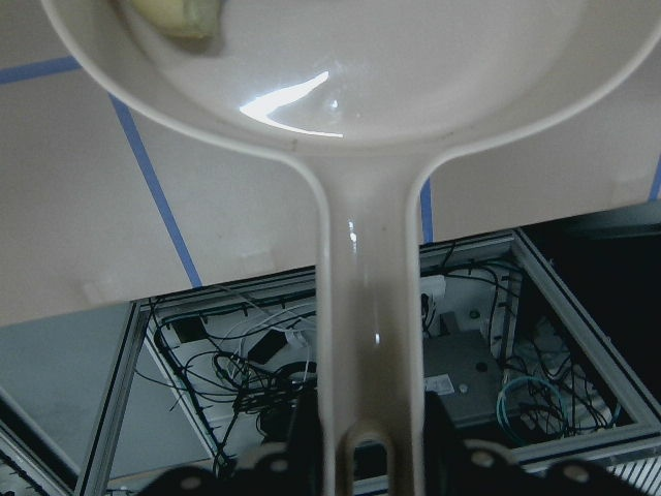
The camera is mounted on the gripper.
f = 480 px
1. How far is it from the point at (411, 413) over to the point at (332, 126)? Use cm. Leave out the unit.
12.6
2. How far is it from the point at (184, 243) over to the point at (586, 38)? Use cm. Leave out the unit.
36.6
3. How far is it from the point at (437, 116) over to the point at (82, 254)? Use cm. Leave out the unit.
37.3
